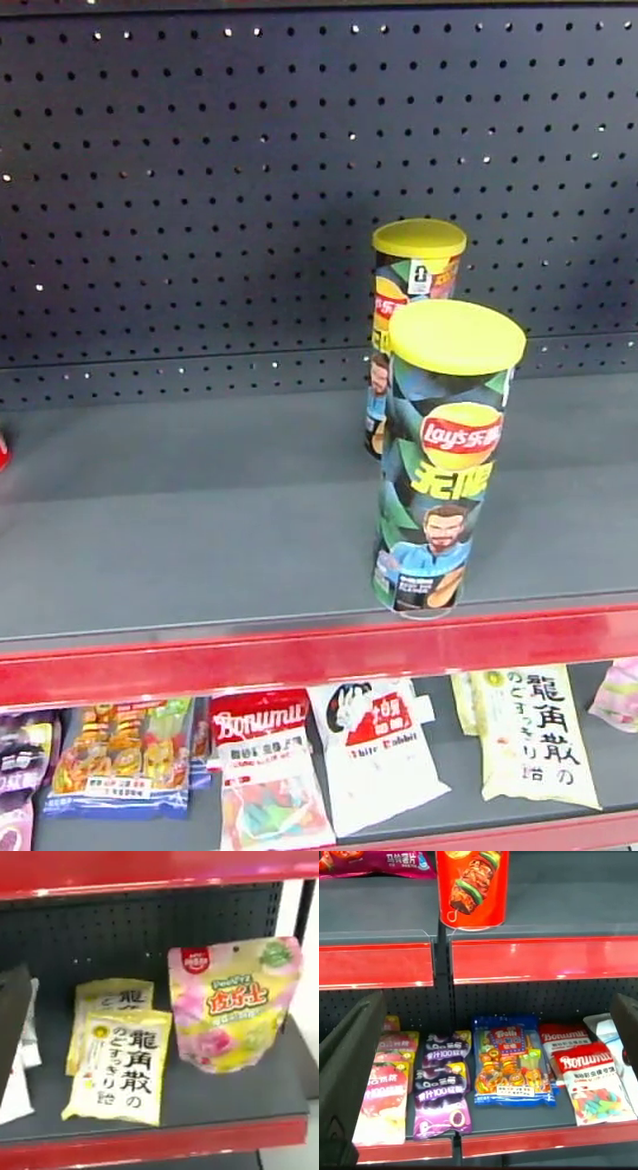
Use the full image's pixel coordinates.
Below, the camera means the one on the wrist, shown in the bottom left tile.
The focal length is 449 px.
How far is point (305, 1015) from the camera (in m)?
1.404
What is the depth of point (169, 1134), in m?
0.593
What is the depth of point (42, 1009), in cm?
75.4
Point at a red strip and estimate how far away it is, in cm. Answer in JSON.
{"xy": [139, 862], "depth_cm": 30.1}
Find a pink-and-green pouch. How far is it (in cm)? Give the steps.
Position in the image: (235, 1003)
Edge pixels: (173, 1013), (290, 999)
Span in pixels = sqrt((290 - 173)^2 + (1013 - 999)^2) = 118 px
Actual span ≈ 15.8 cm
Depth = focal length * actual span / span in pixels = 449 * 15.8 / 118 = 60.1 cm
